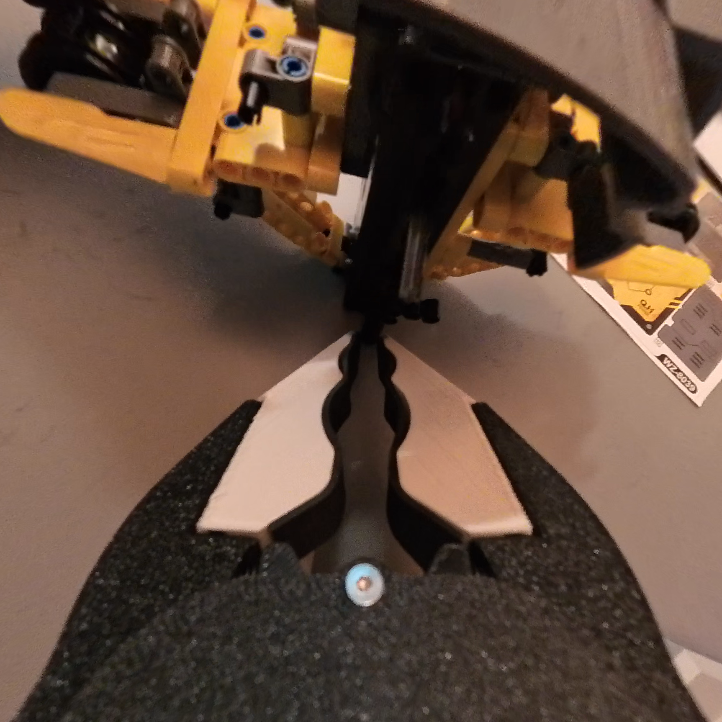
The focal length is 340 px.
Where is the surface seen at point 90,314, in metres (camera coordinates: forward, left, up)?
(0.146, 0.112, 0.019)

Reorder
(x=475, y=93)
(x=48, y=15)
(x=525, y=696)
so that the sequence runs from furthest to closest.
(x=48, y=15) > (x=475, y=93) > (x=525, y=696)

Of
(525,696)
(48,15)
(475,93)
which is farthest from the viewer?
(48,15)

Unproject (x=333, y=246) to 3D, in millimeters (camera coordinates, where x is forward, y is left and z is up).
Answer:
(140, 10, 46)

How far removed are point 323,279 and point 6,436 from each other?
5.40 inches

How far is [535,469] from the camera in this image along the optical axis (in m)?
0.074

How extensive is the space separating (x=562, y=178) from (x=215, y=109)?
0.286 ft

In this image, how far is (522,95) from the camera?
2.52 inches

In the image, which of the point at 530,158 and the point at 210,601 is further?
the point at 530,158

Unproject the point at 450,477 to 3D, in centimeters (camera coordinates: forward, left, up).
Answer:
(7.2, -2.0, -2.6)

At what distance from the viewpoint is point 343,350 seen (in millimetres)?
121

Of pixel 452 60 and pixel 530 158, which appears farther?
pixel 530 158

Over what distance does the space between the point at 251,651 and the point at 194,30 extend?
0.139 m

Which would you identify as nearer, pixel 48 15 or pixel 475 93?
pixel 475 93

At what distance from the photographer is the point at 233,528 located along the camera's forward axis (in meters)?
0.064

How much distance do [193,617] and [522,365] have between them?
15.9 cm

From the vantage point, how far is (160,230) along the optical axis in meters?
0.159

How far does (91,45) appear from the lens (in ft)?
0.293

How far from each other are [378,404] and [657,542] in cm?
14.4

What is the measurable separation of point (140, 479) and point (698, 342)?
0.920 ft

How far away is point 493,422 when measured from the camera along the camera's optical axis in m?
0.087

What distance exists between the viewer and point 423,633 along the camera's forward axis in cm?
4.5

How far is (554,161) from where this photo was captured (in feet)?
0.246
